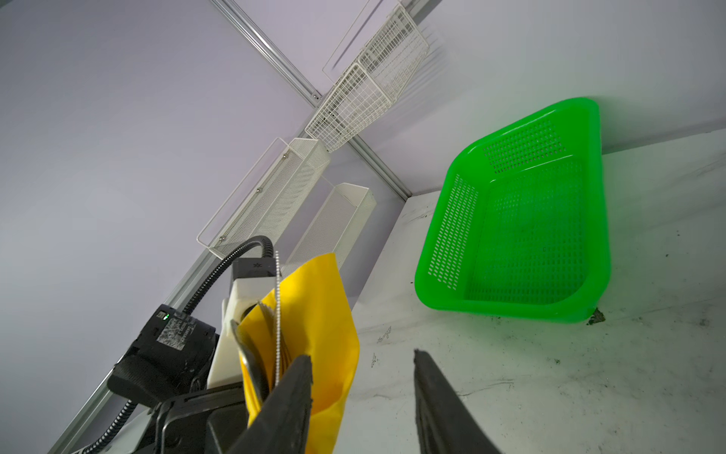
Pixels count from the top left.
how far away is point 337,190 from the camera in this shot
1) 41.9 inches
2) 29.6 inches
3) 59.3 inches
2)
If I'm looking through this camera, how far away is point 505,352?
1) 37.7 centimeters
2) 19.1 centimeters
1)
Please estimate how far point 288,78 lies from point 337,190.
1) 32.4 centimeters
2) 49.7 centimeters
1)
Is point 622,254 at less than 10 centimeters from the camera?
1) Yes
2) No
2)
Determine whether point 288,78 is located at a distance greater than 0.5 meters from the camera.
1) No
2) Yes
2)
